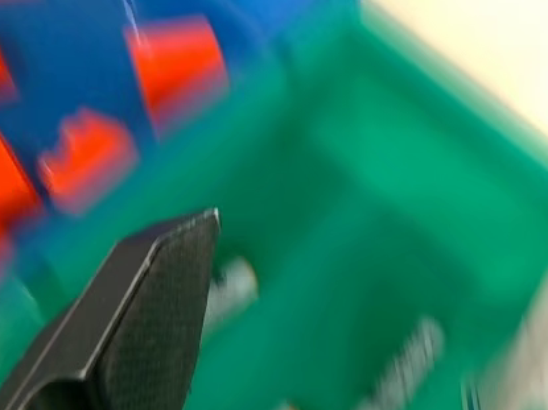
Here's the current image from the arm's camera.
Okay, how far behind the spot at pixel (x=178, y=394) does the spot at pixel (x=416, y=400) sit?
about 9.7 cm
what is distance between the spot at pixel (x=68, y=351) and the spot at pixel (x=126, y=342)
about 0.6 cm
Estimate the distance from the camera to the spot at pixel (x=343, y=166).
about 20.5 cm
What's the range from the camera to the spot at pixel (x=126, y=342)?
about 6.5 cm
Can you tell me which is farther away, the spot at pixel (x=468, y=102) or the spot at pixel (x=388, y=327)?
the spot at pixel (x=388, y=327)
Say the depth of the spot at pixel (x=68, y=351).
about 6.1 cm
